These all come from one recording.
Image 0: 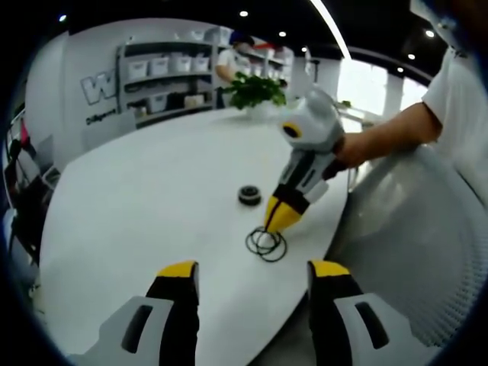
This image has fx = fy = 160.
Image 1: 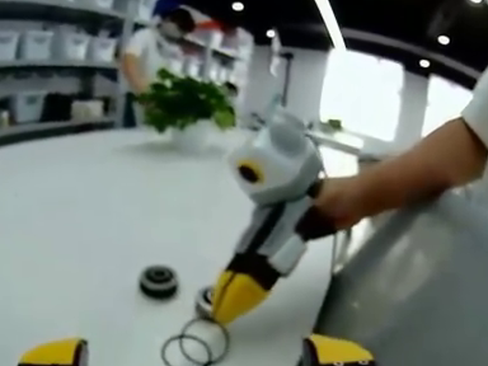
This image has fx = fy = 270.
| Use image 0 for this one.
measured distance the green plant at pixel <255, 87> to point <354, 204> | 30 inches |
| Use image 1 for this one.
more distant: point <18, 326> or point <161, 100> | Point <161, 100> |
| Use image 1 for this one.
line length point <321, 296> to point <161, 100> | 32 inches |
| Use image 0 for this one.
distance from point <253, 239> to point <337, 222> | 6 inches |
